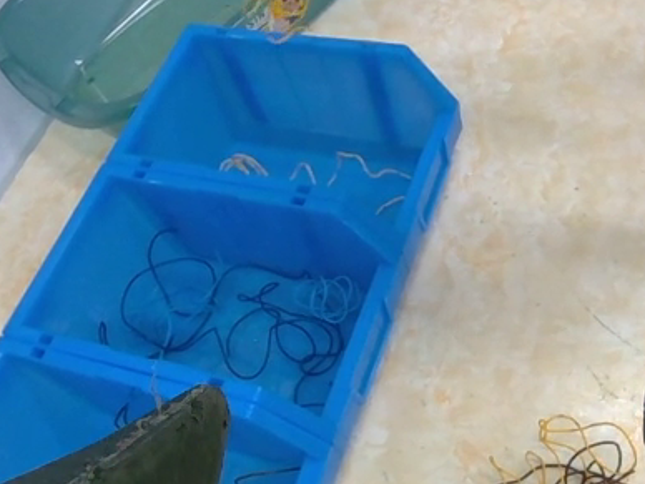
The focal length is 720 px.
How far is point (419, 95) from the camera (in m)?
0.589
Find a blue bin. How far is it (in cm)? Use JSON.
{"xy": [320, 112], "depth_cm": 64.8}
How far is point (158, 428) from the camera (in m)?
0.114
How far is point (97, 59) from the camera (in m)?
0.785
